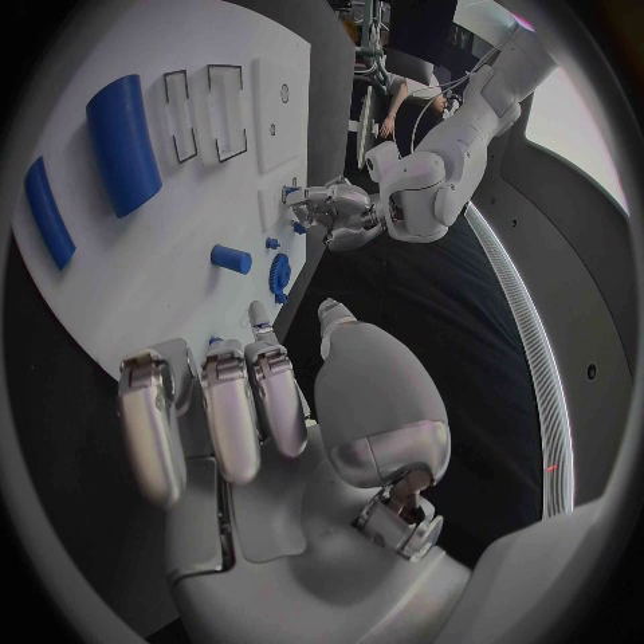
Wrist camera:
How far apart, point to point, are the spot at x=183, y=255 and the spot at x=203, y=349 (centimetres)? 8.0 cm
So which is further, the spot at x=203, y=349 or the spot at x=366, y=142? The spot at x=366, y=142
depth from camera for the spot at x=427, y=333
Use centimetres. 94.6 cm
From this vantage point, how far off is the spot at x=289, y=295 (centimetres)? 42.3 cm
